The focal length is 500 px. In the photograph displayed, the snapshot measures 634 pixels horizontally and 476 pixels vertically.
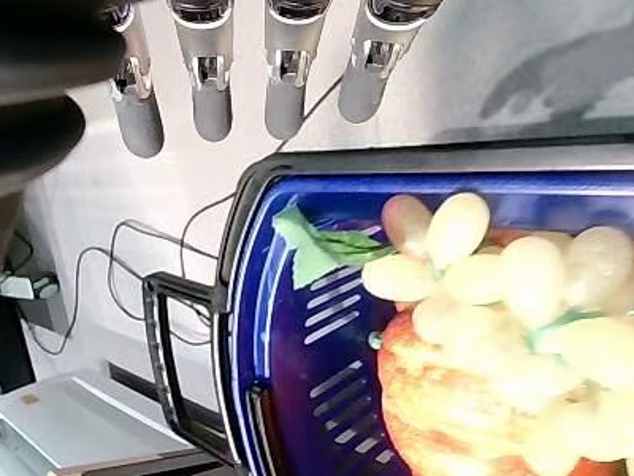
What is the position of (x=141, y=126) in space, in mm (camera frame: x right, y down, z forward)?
(-62, -40, 173)

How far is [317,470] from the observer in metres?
0.36

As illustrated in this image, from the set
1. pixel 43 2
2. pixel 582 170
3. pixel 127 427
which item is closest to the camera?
pixel 43 2

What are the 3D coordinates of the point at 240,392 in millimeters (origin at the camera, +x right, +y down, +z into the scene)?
(-50, 100, 319)

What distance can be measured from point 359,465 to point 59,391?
0.96 metres

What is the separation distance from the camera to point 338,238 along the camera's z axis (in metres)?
0.28

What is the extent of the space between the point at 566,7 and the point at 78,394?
3.669ft

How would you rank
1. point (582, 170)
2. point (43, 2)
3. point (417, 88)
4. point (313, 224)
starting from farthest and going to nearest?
point (417, 88)
point (313, 224)
point (582, 170)
point (43, 2)

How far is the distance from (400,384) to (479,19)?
1.491ft

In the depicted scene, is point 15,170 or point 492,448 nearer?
point 15,170

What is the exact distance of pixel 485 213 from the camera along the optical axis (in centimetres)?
22.0

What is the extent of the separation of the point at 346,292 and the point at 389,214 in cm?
13.0

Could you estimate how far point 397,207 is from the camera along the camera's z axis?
24.6cm

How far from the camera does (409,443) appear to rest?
0.931 feet

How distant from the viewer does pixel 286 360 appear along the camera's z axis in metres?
0.34

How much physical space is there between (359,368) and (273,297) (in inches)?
4.68

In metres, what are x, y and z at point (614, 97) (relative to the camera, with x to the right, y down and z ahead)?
(0.277, -0.133, 0.527)

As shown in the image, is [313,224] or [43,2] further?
[313,224]

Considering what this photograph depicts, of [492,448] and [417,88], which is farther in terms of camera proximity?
[417,88]

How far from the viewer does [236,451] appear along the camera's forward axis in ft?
1.09

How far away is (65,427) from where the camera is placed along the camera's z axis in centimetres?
94.9

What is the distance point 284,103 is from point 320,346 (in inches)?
8.84

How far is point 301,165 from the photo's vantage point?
0.28 meters
